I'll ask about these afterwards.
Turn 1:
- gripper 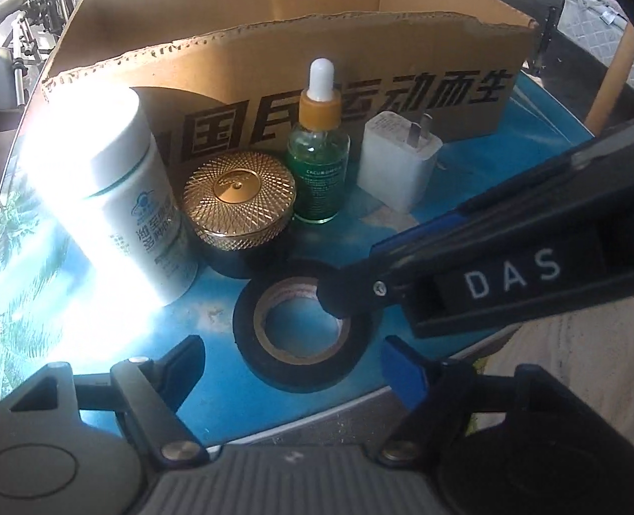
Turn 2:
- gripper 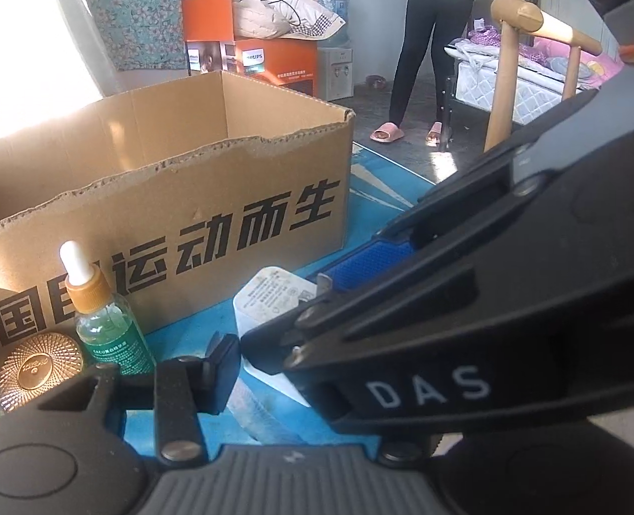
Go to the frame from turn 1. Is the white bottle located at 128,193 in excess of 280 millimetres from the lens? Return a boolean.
False
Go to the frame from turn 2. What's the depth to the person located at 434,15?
1443 millimetres.
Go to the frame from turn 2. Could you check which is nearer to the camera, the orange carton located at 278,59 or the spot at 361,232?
The spot at 361,232.
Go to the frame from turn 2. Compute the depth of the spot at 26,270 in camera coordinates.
149 millimetres.
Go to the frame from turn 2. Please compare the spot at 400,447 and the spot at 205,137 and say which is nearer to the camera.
The spot at 400,447.
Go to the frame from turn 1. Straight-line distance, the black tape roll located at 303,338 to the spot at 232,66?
138 millimetres.
